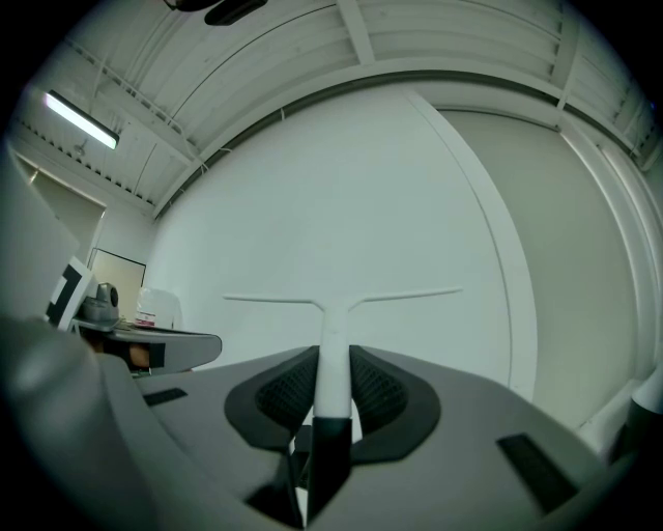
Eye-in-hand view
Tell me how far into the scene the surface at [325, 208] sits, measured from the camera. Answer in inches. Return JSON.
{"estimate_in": 20.2}
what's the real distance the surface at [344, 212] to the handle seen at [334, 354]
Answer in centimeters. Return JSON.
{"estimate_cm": 45.1}
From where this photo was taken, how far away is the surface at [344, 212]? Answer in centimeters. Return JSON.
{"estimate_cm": 48.3}
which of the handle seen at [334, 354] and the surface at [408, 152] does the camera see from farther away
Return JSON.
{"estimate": "surface at [408, 152]"}
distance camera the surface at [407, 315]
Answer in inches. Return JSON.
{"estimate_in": 13.2}
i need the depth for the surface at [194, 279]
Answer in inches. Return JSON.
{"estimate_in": 27.1}
